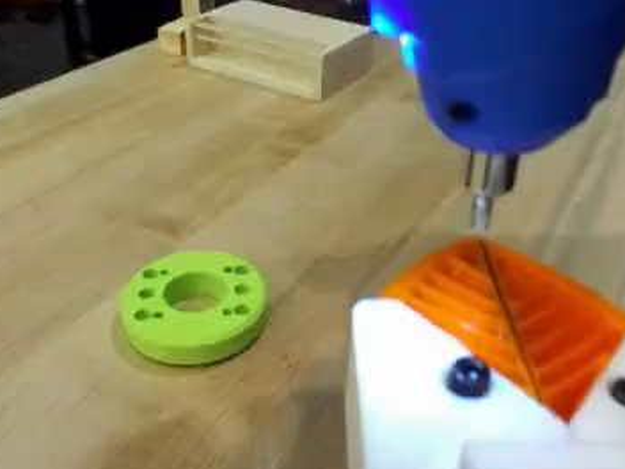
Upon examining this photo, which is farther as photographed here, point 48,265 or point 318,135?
point 318,135

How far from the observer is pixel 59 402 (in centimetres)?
35.2

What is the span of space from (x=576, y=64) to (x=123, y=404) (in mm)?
311

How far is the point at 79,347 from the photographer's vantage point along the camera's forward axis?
1.264ft

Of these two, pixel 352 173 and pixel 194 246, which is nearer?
pixel 194 246

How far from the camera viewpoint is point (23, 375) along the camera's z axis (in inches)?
14.43

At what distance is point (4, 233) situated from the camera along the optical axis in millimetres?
473

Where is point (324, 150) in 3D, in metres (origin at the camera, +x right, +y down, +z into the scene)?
(0.011, -0.078, 0.590)

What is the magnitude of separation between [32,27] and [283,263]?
3441mm

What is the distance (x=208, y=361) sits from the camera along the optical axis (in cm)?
37.1

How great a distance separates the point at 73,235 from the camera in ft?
1.559

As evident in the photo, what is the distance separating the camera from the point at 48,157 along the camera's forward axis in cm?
56.6

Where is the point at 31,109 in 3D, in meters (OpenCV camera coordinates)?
(-0.278, -0.124, 0.641)

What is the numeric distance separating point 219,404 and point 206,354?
1.16 inches

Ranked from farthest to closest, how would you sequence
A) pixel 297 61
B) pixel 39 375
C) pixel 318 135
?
pixel 297 61, pixel 318 135, pixel 39 375

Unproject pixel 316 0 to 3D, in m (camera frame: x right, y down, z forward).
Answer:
(0.006, -0.286, 0.781)

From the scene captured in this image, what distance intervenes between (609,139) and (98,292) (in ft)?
1.615

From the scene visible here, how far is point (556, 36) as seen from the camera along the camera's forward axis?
9.9 cm

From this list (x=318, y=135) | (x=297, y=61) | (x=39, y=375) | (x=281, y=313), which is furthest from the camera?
(x=297, y=61)

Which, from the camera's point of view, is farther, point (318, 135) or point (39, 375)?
point (318, 135)

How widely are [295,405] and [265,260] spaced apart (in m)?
0.129

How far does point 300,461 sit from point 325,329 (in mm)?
95

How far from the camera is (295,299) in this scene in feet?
1.390
